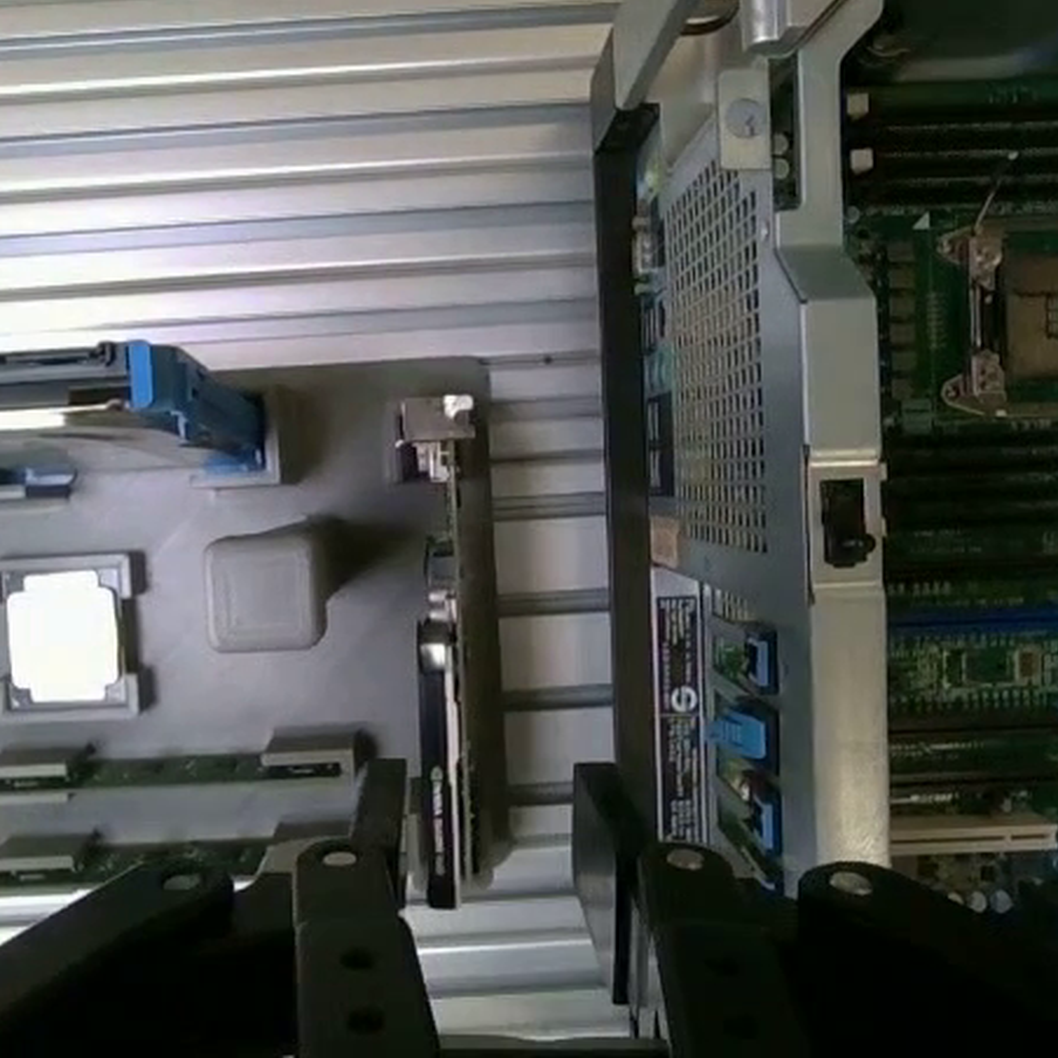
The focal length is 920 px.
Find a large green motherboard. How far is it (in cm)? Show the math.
Pixel: (1010, 202)
Edges: (1008, 85), (1008, 907)
Apparent size = 907 - 85 = 822 px
Physical size ≈ 31.5 cm
Depth = focal length × physical size / apparent size = 920 × 31.5 / 822 = 35.3 cm
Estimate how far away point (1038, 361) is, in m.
0.348
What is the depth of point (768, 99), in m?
0.217
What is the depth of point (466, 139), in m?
0.372
